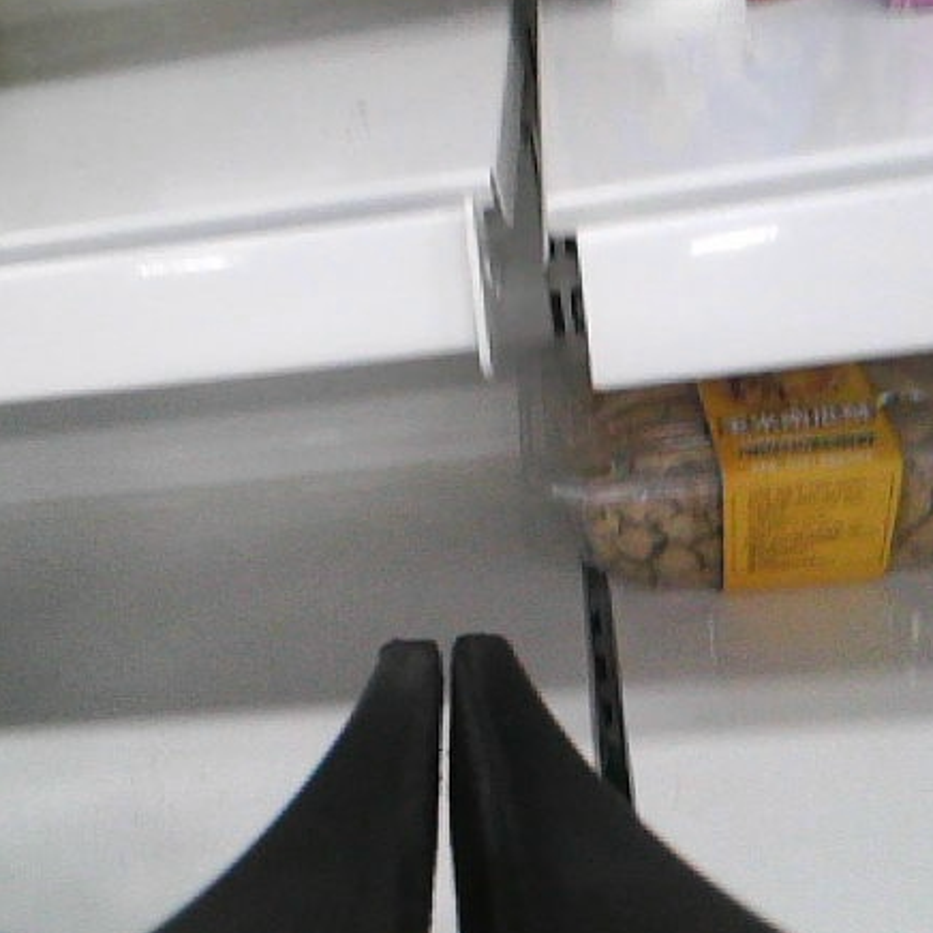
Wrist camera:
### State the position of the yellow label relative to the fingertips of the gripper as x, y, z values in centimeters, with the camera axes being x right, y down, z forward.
[15.7, -3.1, 33.4]

